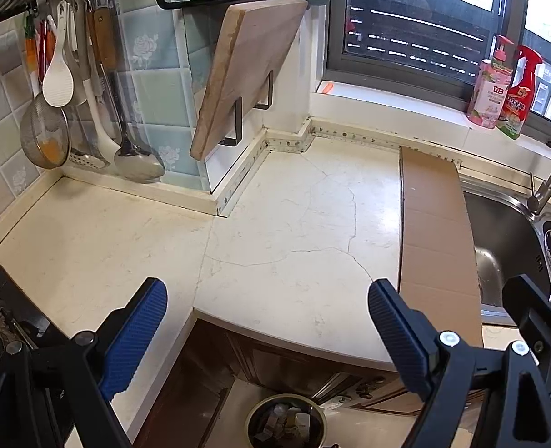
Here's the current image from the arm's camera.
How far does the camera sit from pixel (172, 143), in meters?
0.45m
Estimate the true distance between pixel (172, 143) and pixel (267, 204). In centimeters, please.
22cm
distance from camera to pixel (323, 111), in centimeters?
71cm
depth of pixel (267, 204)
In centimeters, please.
56cm
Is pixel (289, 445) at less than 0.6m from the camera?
no
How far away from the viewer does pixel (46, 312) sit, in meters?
0.38m
